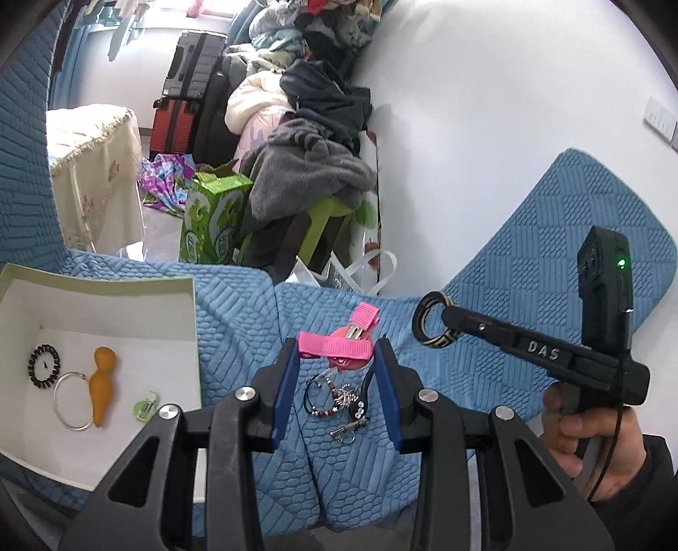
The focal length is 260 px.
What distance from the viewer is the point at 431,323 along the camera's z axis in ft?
1.459

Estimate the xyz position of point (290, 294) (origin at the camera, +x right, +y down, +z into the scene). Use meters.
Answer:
(-0.068, 0.022, 0.391)

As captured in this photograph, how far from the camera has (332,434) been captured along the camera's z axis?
0.260 m

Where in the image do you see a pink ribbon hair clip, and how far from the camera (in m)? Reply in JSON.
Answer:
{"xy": [335, 346], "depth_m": 0.118}

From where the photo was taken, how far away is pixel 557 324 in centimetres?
32.7

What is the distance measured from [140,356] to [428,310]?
306 millimetres

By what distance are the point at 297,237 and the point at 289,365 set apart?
0.698 m

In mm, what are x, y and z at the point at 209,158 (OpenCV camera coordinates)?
(-688, -658, 1188)

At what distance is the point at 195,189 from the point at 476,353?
0.814 meters

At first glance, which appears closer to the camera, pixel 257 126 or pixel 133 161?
pixel 133 161

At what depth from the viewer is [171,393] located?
0.212 meters

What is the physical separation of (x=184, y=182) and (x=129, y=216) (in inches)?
23.67

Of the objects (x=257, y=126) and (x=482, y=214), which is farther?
(x=257, y=126)

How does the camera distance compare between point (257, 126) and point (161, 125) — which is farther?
point (161, 125)

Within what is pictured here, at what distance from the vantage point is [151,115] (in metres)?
1.337

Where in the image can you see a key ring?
[339, 394]

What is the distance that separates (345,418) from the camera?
11.19 inches

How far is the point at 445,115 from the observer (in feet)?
2.110

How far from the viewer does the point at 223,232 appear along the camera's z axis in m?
0.784
